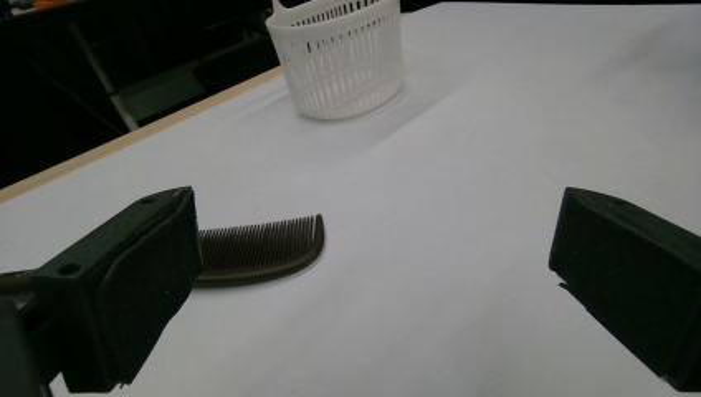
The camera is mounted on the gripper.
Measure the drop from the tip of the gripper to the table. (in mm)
88 mm
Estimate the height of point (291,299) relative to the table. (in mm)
0 mm
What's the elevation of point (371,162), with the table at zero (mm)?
0 mm
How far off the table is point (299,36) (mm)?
85 mm
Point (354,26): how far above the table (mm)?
84 mm
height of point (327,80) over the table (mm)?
43 mm
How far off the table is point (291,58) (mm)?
65 mm
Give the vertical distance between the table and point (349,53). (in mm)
63 mm
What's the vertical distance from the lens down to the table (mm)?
160 mm
